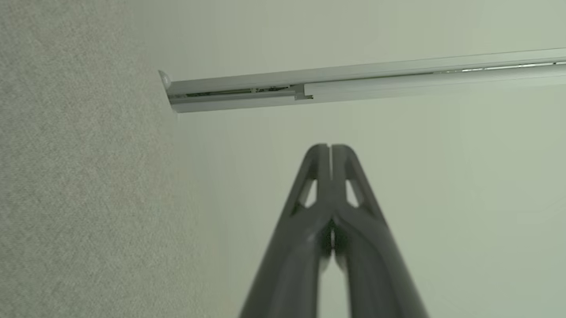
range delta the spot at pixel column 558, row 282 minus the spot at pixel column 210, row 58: 30.4 cm
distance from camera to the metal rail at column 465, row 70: 70.1 cm
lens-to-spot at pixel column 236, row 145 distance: 81.3 cm
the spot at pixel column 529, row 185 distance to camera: 83.5 cm
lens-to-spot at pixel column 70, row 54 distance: 25.8 cm
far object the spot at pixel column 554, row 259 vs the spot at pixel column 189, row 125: the spot at pixel column 554, row 259
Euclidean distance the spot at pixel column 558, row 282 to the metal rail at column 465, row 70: 75.8 cm
